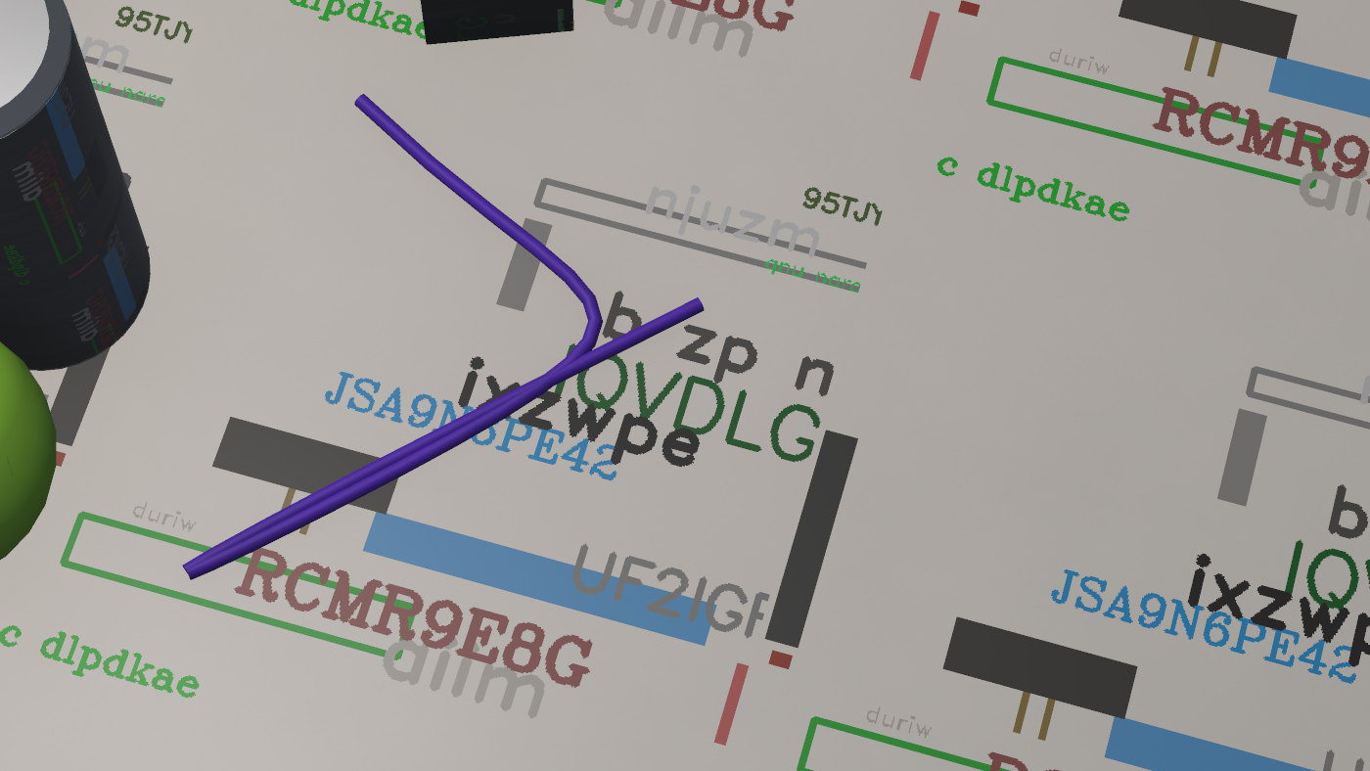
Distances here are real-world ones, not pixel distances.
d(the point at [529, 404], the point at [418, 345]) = 3.3 centimetres
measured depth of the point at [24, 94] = 71.1 centimetres
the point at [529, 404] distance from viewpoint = 82.8 centimetres
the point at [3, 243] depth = 75.5 centimetres
